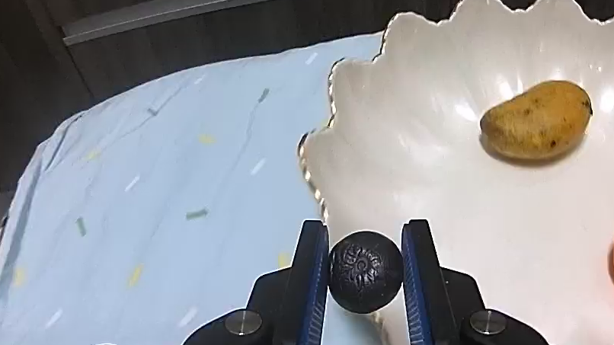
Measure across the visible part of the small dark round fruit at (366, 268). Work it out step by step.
Actual span ~ 2.1 cm
Edges: (366, 231), (366, 313)
Apparent span = 313 - 231 = 82 px
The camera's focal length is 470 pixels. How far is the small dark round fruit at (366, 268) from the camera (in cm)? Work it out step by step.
Depth = focal length * actual span / apparent span = 470 * 2.1 / 82 = 12.0 cm
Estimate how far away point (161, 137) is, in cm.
33.3
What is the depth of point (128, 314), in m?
0.234
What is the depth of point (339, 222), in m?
0.220
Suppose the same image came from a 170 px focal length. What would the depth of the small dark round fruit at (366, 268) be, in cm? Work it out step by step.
Depth = focal length * actual span / apparent span = 170 * 2.1 / 82 = 4.4 cm
